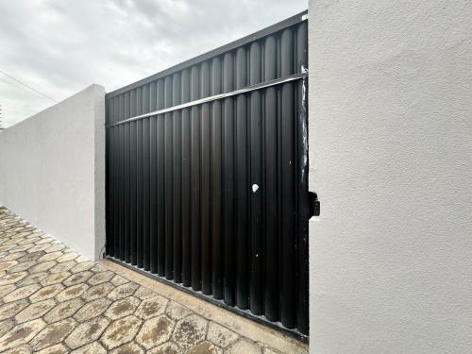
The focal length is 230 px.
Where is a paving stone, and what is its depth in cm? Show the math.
Position in the image: (53, 334)
Edges: (31, 346), (75, 321)
Apparent size = √((75 − 31)² + (346 − 321)²) = 51 px
Real size ≈ 24.0 cm
Depth = focal length × real size ÷ apparent size = 230 × 24.0 ÷ 51 = 108.2 cm
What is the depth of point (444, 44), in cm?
65.5
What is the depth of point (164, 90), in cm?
149.9
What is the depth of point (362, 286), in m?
0.753
